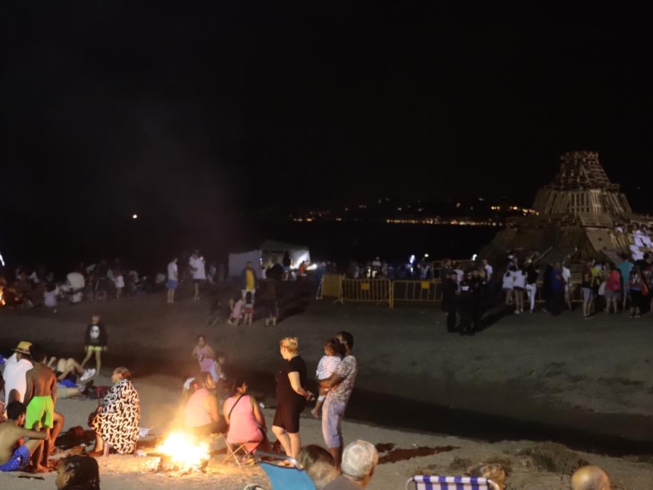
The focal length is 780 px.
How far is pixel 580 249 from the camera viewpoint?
30.2m

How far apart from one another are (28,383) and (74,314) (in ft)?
71.2

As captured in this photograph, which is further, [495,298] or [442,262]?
[442,262]

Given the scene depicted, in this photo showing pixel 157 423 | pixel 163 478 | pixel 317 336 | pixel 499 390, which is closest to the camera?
pixel 163 478

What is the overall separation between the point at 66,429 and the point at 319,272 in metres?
21.3

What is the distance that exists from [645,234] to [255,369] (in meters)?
19.0

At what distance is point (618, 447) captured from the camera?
542 inches

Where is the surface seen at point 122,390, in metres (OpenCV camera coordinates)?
(-2.86, 2.05, 10.95)

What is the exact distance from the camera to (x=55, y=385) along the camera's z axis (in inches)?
416

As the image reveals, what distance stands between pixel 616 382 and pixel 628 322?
13.7 ft

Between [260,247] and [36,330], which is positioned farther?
[260,247]

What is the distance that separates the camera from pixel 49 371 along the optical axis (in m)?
10.2

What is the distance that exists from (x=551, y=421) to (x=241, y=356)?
1027cm

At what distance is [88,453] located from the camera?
435 inches

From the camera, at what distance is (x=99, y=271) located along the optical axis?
34.2m

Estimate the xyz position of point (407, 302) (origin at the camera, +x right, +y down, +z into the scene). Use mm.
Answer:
(2945, 2085, 28267)

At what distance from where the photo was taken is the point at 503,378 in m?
18.8

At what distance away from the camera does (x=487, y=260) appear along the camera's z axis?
3331 centimetres

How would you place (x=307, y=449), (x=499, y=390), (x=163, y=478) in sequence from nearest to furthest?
(x=307, y=449), (x=163, y=478), (x=499, y=390)

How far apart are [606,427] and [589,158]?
75.0 ft

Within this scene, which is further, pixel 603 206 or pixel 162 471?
pixel 603 206

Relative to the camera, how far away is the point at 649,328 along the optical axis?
20.1 metres

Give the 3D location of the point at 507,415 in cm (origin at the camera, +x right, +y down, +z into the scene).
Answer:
(384, 361, 1643)
